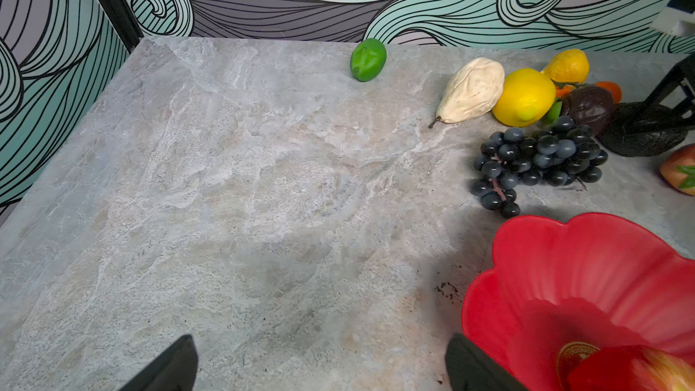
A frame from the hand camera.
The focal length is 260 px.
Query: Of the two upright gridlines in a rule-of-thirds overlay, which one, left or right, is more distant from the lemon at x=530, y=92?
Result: left
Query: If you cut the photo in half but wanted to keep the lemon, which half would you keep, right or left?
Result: right
